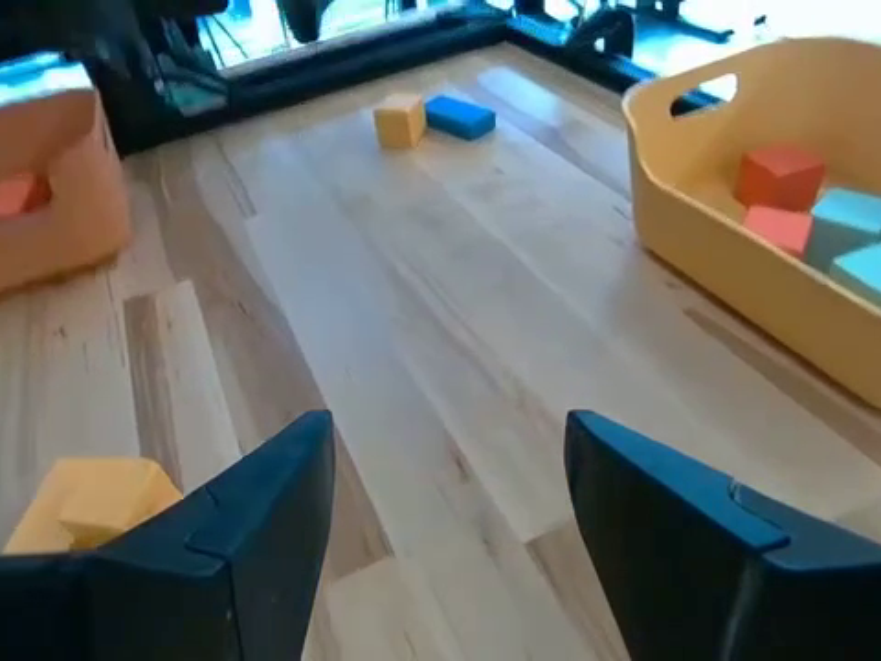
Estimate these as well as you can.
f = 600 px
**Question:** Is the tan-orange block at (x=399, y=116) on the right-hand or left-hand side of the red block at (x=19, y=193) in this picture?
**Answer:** right

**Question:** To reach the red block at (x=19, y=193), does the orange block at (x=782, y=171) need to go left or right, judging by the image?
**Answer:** left

